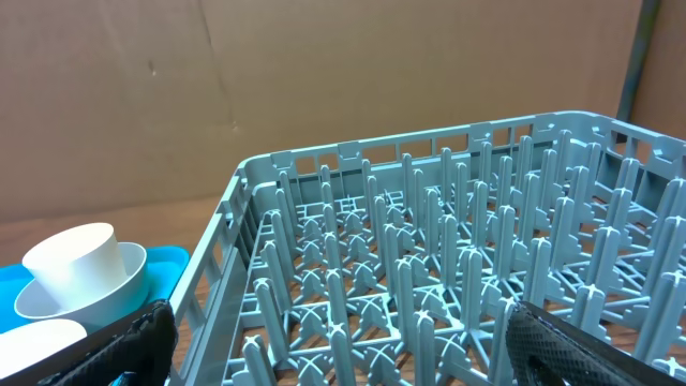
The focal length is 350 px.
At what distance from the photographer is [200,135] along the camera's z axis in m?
0.593

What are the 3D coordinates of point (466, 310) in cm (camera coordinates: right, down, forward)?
(10.3, 9.7, 28.2)

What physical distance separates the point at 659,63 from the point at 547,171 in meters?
0.318

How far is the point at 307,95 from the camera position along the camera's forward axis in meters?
0.569

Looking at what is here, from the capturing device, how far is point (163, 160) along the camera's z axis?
61.2cm

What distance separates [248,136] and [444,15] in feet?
1.200

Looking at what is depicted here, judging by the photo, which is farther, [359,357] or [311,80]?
[311,80]

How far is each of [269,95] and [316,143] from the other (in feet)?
0.363

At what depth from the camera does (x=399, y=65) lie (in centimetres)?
55.1

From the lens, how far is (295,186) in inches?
19.98

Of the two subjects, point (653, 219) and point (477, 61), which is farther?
point (477, 61)

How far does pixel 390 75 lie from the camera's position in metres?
0.557

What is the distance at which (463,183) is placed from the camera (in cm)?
44.5

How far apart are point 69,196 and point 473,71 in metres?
0.752

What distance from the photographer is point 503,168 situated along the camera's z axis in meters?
0.436

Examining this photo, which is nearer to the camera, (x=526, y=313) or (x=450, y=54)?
(x=526, y=313)

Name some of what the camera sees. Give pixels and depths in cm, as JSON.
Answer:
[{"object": "pale cup", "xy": [73, 261], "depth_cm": 32.7}]

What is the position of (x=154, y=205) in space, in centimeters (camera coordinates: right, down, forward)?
(-34.3, 2.5, 64.1)
